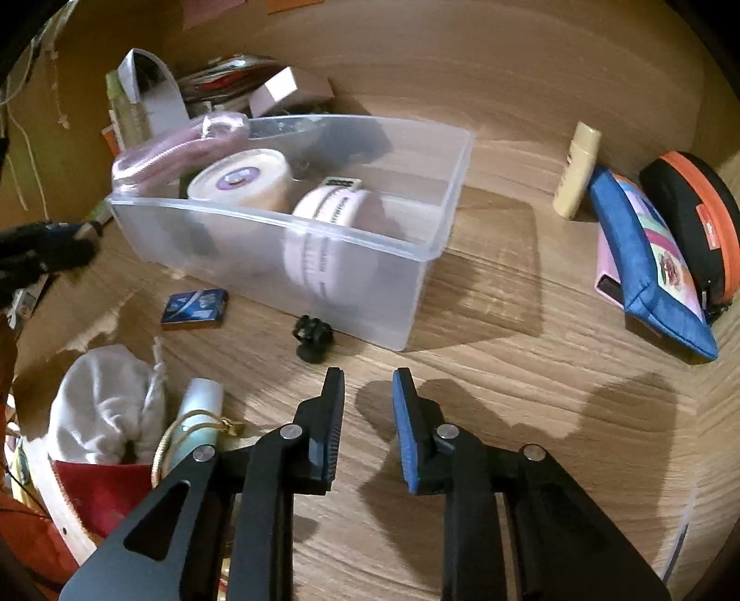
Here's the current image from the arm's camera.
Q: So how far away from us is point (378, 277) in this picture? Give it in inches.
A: approximately 4.2 inches
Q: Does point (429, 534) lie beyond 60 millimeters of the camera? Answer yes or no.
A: yes
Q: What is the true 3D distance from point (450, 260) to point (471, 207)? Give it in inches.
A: approximately 3.3 inches
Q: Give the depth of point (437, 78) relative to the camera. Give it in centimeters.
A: approximately 22.5 centimeters
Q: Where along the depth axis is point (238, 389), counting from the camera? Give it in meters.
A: approximately 0.136 meters
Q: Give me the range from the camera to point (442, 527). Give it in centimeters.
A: approximately 9.1 centimeters
